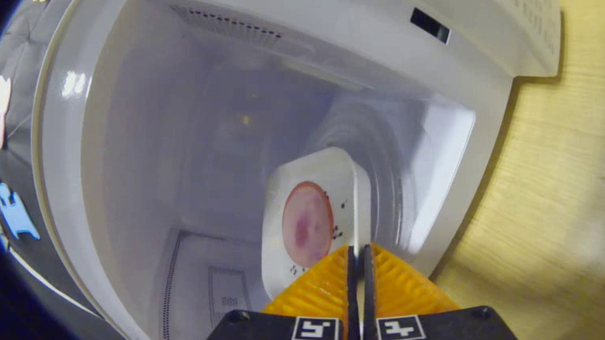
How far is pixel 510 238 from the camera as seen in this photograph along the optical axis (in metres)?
0.118

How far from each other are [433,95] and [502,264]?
0.427 feet

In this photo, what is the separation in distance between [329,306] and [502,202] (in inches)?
5.17

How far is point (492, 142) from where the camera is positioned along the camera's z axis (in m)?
0.129

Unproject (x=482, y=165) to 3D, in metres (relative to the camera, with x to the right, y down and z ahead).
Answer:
(0.111, -0.001, 0.133)

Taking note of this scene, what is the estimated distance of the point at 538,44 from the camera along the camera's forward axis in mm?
75

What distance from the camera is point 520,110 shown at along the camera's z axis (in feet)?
0.393

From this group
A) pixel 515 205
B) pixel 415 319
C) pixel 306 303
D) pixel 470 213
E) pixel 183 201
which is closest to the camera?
pixel 415 319

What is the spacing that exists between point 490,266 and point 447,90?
0.430 feet

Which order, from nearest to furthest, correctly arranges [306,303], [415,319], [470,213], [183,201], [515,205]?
[415,319]
[306,303]
[515,205]
[470,213]
[183,201]

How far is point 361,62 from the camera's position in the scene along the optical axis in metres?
0.108

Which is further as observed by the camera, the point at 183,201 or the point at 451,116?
the point at 183,201

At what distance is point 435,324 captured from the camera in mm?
57

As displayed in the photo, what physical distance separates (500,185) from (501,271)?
0.067 metres

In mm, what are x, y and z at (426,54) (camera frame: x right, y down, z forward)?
(57, -63, 101)

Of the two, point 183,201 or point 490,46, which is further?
point 183,201

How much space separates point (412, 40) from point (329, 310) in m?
0.136

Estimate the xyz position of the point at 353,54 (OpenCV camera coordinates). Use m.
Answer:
(0.021, -0.056, 0.099)

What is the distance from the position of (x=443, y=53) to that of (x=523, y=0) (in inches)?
2.27

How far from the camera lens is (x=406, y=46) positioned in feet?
0.320

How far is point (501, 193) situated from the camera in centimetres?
13.1

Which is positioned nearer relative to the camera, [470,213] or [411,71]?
[411,71]

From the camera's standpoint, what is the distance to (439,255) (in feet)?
0.497
